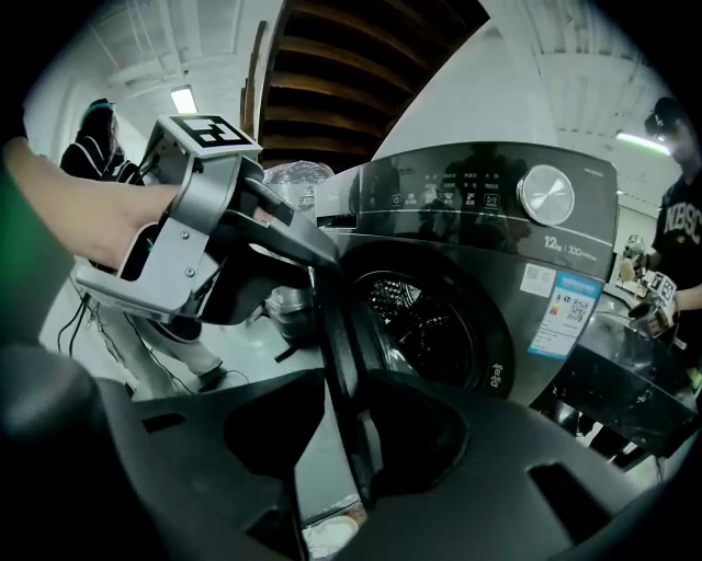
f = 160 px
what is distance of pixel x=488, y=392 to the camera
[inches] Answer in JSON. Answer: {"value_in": 8.2}
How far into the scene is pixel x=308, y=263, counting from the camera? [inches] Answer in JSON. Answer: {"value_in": 5.4}
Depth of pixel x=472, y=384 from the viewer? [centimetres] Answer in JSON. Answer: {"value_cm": 23.3}
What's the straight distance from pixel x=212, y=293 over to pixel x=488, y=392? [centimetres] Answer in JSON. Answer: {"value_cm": 40.6}
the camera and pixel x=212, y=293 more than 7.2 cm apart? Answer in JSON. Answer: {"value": true}
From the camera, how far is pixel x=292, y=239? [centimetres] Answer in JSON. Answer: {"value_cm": 11.6}
